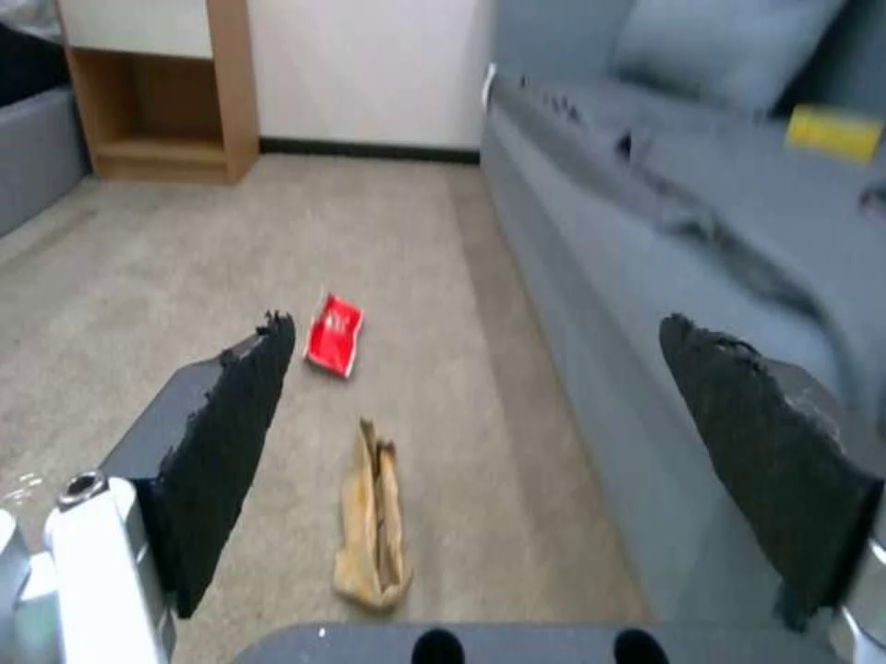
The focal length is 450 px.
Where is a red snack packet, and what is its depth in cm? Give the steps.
Position in the image: (330, 349)
Endpoints: (310, 327), (356, 341)
Span in pixels = sqrt((356 - 310)^2 + (341 - 327)^2) = 48 px
Physical span: about 8.5 cm
Distance from the camera = focal length * physical span / span in pixels = 450 * 8.5 / 48 = 79.7 cm
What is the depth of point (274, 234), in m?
1.14
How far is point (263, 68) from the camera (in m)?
1.56
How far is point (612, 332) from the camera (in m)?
0.56
